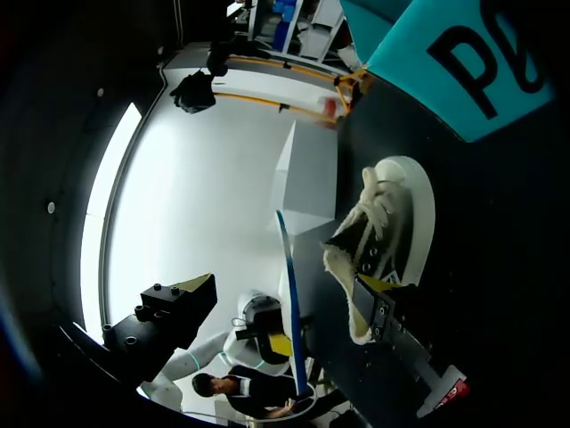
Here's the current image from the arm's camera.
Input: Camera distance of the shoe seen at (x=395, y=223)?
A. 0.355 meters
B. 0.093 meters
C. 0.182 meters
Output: C.
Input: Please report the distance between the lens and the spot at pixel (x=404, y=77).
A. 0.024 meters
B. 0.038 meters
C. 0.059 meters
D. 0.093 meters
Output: D.
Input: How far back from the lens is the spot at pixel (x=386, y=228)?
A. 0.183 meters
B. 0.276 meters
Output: A.
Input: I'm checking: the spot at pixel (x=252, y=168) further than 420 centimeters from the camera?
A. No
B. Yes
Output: A.
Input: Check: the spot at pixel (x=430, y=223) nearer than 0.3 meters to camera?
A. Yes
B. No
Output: A.
